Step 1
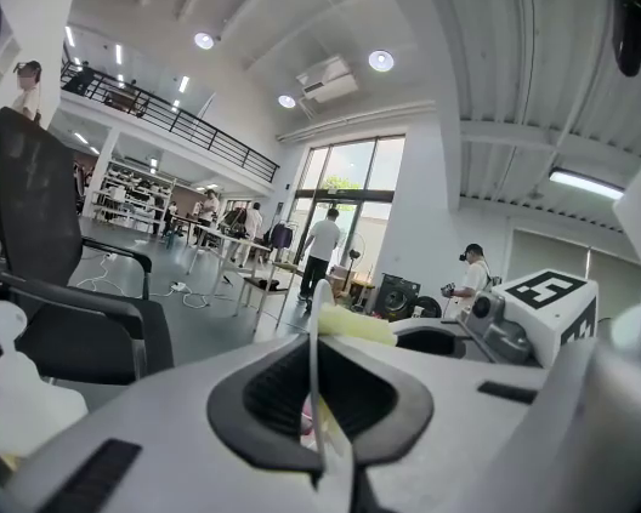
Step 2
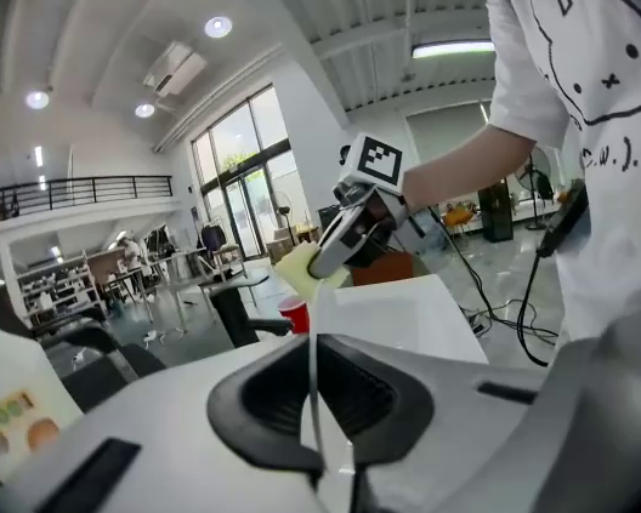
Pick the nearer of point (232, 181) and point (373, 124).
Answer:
point (373, 124)
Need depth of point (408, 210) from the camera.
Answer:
0.21 meters
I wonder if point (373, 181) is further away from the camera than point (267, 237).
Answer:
no
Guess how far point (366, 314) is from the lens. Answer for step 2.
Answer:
0.45 meters
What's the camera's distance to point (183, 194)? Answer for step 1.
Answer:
4.93 meters
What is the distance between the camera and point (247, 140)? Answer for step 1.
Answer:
5.09 meters
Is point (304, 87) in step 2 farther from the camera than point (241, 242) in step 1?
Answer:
yes
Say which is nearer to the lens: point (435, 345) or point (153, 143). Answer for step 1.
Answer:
point (435, 345)
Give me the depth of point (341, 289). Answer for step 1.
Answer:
3.69 meters
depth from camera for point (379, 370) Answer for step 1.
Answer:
0.07 meters
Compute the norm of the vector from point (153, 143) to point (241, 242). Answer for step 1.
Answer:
4.58 meters
